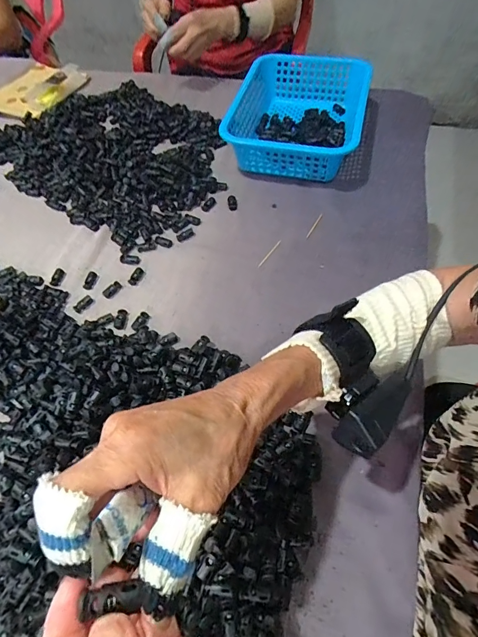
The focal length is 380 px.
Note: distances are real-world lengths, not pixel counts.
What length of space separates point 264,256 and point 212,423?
1.322 ft

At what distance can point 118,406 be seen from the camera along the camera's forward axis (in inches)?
15.91

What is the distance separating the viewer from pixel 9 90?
2.743ft

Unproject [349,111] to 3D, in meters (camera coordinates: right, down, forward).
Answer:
(0.214, -0.402, 0.737)

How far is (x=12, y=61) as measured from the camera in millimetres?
899

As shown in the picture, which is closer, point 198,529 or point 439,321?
point 198,529

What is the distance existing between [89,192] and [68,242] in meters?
0.107

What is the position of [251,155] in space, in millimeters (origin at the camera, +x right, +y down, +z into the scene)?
(21, -272, 631)

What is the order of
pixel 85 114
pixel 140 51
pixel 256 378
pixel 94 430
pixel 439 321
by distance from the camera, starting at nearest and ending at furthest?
pixel 256 378 < pixel 439 321 < pixel 94 430 < pixel 85 114 < pixel 140 51

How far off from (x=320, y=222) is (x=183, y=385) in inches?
13.12

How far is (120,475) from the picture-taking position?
0.561ft

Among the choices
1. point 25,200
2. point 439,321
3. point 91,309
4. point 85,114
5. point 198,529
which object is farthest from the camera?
point 85,114

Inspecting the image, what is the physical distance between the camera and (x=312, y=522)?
1.202 feet

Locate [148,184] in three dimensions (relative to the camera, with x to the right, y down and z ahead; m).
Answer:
(-0.152, -0.225, 0.637)

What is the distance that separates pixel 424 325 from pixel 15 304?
1.621 ft

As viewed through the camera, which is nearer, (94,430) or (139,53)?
(94,430)

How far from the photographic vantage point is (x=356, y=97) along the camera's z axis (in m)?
0.716

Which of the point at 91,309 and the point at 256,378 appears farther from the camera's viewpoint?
the point at 91,309

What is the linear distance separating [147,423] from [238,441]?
0.048 meters

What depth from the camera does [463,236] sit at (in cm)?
133.1

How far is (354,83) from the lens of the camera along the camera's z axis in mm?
712

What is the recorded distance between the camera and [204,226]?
60.0 cm

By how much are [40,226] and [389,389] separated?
59.7cm
